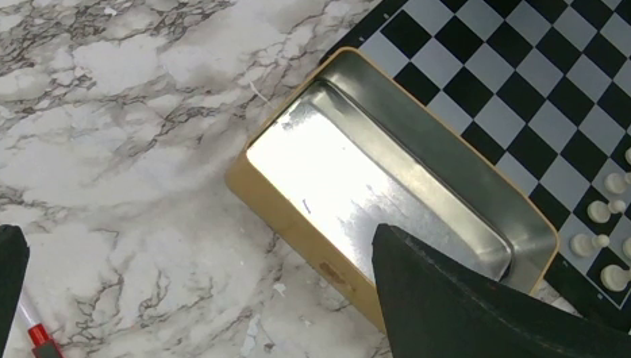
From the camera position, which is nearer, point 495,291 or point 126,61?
point 495,291

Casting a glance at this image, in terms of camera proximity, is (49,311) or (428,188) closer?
(49,311)

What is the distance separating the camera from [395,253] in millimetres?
135

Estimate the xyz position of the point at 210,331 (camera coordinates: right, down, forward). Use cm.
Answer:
(-6.5, 9.3, 35.2)

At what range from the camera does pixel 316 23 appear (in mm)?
449

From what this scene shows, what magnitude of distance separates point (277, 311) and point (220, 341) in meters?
0.041

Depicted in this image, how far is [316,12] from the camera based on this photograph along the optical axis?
1.484 feet

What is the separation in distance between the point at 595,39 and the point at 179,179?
36.7cm

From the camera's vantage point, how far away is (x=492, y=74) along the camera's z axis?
469 millimetres

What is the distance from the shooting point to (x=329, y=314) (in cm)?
38.3

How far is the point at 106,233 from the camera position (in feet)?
1.137

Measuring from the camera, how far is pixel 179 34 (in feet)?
1.330

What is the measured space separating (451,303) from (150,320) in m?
0.274

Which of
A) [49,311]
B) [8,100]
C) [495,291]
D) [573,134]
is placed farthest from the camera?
[573,134]

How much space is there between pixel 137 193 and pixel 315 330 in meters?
0.142

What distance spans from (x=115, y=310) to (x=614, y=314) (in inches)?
13.27

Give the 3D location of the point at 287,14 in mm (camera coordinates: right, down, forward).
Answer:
(-23, -125, 443)

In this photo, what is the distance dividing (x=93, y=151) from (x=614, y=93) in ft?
1.339

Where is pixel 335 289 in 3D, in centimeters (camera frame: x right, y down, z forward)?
(1.1, 7.2, 38.9)

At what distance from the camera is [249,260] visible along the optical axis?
0.374 meters

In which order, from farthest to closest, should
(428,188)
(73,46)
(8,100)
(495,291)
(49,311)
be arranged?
(428,188) > (73,46) > (8,100) > (49,311) > (495,291)

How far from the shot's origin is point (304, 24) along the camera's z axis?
0.445 m

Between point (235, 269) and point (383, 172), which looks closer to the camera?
point (235, 269)
